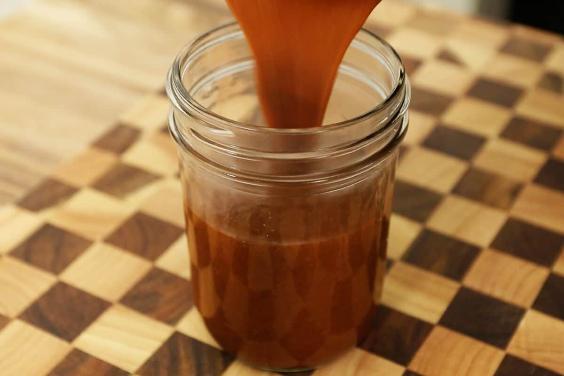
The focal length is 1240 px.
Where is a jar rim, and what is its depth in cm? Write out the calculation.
Pixel: (229, 123)
Edges: (166, 86), (395, 96)
Size in pixels = √((395 - 166)² + (96 - 86)²) = 229 px
Physical size ≈ 7.1 cm
Distance from the camera = focal length · physical size / size in pixels = 1240 · 7.1 / 229 = 38.4 cm
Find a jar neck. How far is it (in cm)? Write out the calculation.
Pixel: (285, 143)
Edges: (172, 107), (407, 121)
Size in pixels = √((407 - 172)² + (121 - 107)²) = 235 px
Physical size ≈ 7.3 cm
Distance from the camera = focal length · physical size / size in pixels = 1240 · 7.3 / 235 = 38.5 cm
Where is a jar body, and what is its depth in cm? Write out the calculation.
Pixel: (285, 200)
Edges: (237, 26), (293, 370)
Size in pixels = √((293 - 237)² + (370 - 26)²) = 349 px
Physical size ≈ 11.2 cm
Distance from the camera = focal length · physical size / size in pixels = 1240 · 11.2 / 349 = 39.8 cm
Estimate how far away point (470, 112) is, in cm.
54.0
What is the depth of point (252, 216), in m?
0.389
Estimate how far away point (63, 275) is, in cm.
45.6
